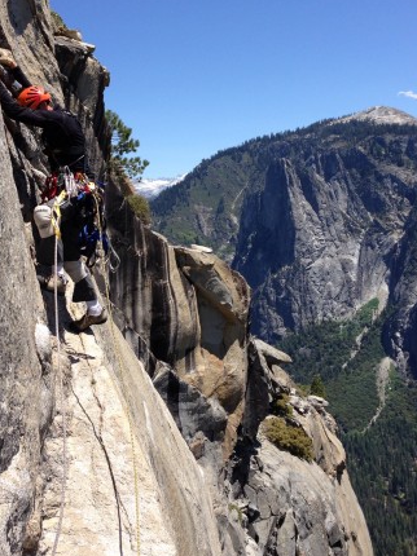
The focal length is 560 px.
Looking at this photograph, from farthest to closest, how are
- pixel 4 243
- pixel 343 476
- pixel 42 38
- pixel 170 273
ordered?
pixel 343 476, pixel 170 273, pixel 42 38, pixel 4 243

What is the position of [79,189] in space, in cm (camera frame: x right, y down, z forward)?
(-222, -153, 956)

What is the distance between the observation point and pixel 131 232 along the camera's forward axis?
823 inches

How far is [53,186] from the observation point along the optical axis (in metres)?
9.42

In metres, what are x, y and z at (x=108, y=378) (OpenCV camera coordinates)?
(-1.62, 1.60, 9.15)

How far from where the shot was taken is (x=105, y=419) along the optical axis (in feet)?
27.2

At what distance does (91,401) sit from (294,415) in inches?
1102

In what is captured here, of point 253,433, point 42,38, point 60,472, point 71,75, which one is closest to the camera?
point 60,472

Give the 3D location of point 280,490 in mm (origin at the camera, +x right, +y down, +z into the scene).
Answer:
(3392, 10107, 27975)

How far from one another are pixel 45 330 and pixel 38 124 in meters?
3.42

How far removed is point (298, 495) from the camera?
2842 centimetres

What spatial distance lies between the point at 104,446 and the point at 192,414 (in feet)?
49.9

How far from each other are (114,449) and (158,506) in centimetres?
94

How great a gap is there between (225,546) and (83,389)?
1338 cm

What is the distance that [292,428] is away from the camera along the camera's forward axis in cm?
3303

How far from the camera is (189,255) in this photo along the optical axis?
971 inches

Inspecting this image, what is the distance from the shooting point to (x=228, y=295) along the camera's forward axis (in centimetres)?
2567

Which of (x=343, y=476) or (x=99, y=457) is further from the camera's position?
(x=343, y=476)

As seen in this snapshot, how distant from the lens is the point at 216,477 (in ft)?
78.4

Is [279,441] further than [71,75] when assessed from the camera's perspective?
Yes

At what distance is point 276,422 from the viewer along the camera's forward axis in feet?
108

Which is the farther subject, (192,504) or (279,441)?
(279,441)

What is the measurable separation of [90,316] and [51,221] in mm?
1916
